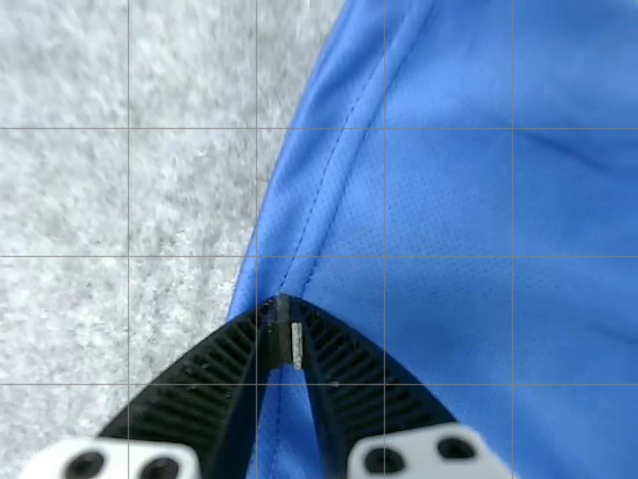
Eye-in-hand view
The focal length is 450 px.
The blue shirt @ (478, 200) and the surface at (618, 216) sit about 3.6cm from each other.
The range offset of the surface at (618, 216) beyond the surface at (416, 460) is 4.7cm.
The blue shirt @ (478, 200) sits 11.6cm from the camera.
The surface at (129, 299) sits 13.0cm from the camera.
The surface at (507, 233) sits 11.8cm from the camera.
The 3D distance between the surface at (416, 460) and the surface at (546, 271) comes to 7.3cm.
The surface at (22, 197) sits 12.3cm from the camera.
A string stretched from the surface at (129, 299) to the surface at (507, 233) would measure 10.5cm.
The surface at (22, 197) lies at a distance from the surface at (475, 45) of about 12.2cm.
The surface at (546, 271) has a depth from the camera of 12.0cm.
